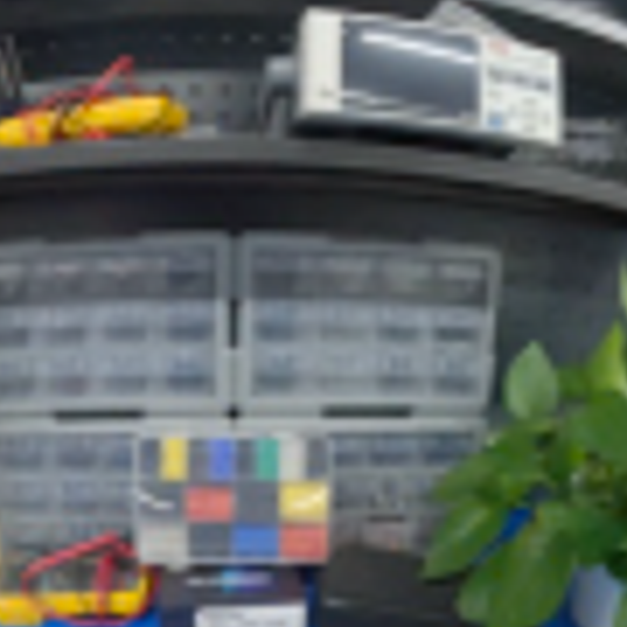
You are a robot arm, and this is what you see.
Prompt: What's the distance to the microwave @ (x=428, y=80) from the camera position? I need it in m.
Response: 0.439 m.

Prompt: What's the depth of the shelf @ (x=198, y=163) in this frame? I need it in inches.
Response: 18.7 in.

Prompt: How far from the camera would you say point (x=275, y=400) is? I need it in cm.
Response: 63.2 cm.

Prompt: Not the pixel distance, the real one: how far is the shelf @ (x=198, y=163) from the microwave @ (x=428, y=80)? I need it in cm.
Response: 19.1 cm.

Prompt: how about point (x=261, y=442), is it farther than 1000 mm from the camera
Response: No.

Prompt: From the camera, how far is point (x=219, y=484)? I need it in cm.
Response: 58.2 cm.

